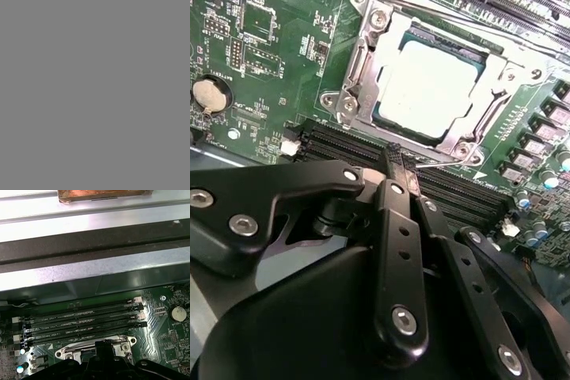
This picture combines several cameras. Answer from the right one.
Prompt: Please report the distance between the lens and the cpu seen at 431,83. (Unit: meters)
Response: I'd estimate 0.158 meters.

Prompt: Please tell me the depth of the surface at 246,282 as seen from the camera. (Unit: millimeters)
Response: About 70 millimeters from the camera.

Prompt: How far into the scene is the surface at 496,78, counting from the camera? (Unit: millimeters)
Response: 155 millimeters or so.

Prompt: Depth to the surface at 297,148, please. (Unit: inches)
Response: 7.2 inches or so.

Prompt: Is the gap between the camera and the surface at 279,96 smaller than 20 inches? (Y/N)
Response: Y

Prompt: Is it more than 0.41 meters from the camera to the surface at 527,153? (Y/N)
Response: N

